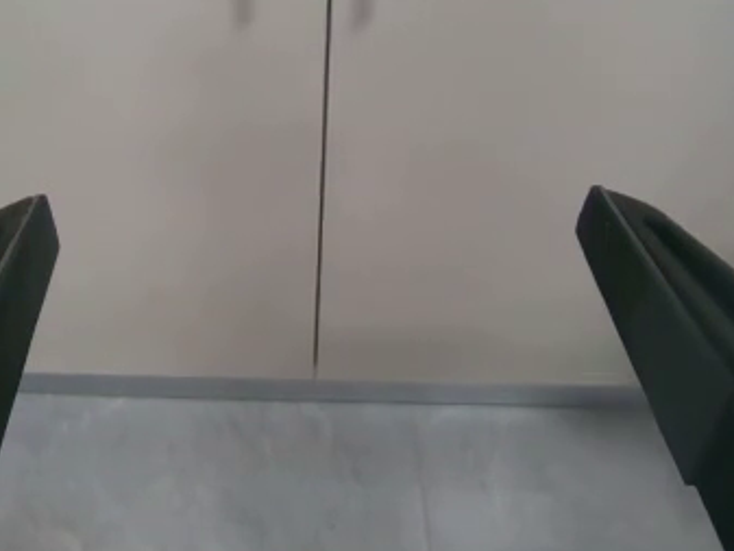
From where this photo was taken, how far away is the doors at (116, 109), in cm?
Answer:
50.4 centimeters
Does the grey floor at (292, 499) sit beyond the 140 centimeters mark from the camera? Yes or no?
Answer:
No
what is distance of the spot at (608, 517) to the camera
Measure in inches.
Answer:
31.7 inches
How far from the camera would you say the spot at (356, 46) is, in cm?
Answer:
48.7 centimeters
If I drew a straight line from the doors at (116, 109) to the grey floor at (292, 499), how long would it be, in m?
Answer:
0.470 meters
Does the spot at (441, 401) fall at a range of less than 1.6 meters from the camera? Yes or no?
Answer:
Yes
